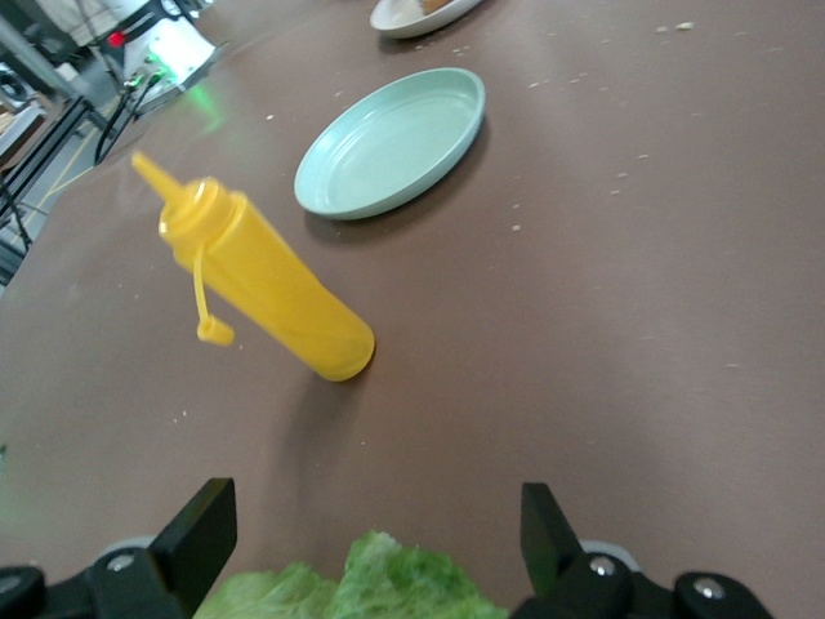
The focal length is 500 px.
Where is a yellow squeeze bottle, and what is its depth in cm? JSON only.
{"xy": [264, 284], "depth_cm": 25.1}
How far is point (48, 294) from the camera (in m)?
0.698
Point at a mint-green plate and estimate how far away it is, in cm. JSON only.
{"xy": [387, 142], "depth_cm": 50.1}
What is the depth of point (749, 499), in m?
0.198
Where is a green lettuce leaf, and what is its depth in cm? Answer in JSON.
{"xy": [374, 587], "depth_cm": 23.3}
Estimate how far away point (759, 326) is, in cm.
23.5
